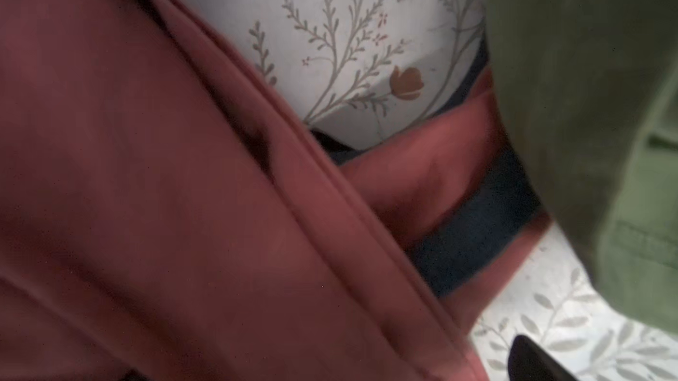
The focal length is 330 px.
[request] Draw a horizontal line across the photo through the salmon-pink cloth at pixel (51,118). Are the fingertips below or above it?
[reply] Below.
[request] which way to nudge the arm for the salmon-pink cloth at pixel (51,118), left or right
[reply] Left.
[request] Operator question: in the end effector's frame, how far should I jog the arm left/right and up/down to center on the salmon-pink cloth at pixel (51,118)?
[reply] 7.4 centimetres left and 6.2 centimetres up.
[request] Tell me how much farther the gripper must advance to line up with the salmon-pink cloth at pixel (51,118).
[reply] 1.8 centimetres.
